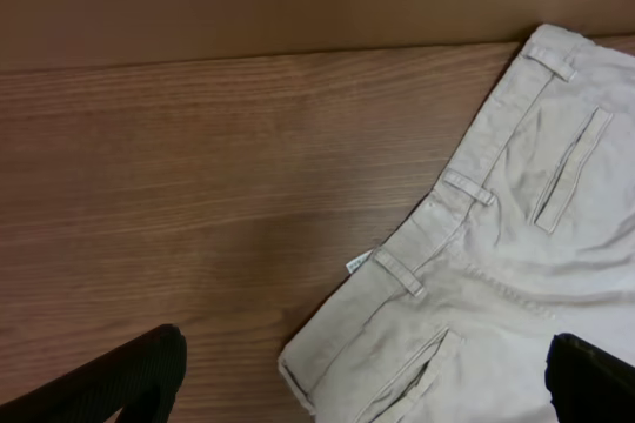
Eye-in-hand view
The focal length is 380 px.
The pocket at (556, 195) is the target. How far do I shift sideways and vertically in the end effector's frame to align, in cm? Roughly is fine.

right: 19 cm and down: 8 cm

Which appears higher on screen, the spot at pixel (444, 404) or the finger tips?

the finger tips

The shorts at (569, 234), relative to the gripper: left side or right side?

right

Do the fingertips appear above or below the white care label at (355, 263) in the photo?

below

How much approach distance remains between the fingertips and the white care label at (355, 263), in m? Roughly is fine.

0.23 m

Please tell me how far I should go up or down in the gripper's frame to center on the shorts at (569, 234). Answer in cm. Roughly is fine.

down: 11 cm

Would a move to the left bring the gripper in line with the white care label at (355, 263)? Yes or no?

yes

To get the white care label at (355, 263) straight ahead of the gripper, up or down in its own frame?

down

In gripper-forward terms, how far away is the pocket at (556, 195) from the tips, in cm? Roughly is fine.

27 cm

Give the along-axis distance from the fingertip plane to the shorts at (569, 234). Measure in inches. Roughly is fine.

10 in

